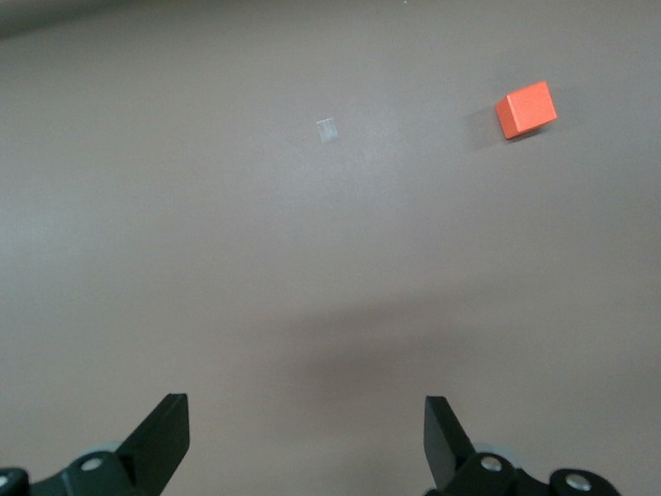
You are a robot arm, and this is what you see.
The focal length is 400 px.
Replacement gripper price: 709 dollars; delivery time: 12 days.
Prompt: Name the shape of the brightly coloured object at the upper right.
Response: A cube-like block

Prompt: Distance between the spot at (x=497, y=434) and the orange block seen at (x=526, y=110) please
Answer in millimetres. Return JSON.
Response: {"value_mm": 451}

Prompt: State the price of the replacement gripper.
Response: 709 dollars

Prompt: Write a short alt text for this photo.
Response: An orange block rests on a plain grey surface in front of two black gripper fingers.

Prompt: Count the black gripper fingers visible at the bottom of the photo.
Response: There are two black gripper fingers.

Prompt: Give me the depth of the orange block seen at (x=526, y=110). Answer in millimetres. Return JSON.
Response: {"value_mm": 494}

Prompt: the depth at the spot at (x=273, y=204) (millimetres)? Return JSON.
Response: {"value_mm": 575}

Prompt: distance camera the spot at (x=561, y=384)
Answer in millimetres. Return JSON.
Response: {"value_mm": 566}

